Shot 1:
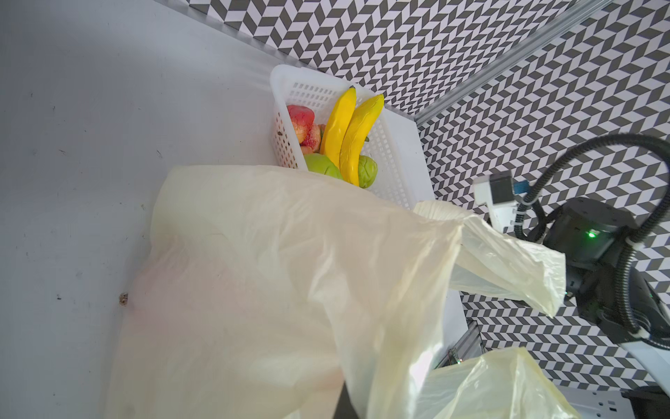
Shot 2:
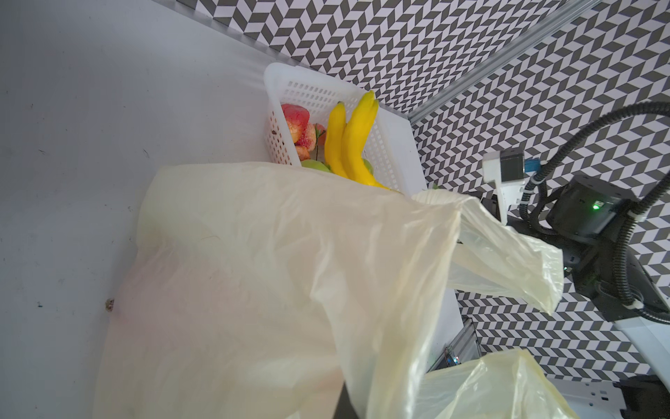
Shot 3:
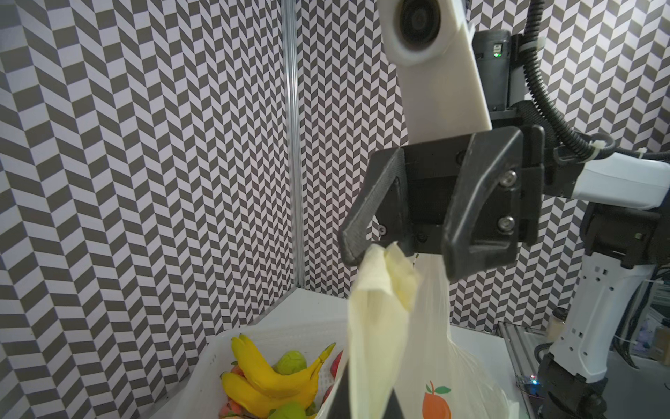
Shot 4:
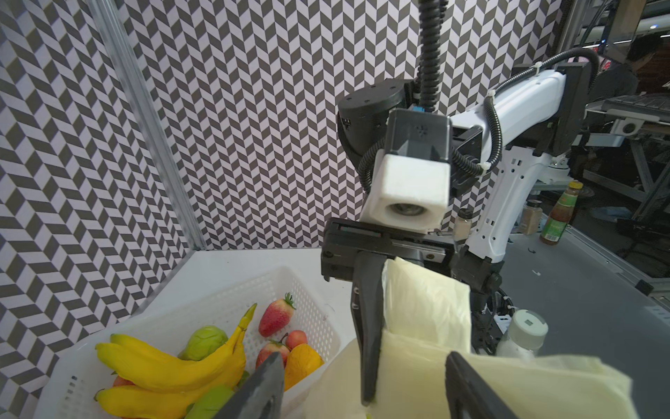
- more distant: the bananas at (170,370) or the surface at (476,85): surface at (476,85)
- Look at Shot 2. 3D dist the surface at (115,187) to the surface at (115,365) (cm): 17.5
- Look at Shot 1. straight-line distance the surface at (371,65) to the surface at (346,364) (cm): 66.2
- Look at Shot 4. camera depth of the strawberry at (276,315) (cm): 45.5
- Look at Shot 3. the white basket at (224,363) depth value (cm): 47.2
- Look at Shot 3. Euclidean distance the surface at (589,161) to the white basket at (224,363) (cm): 62.2
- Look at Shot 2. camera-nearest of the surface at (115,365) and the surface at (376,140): surface at (115,365)
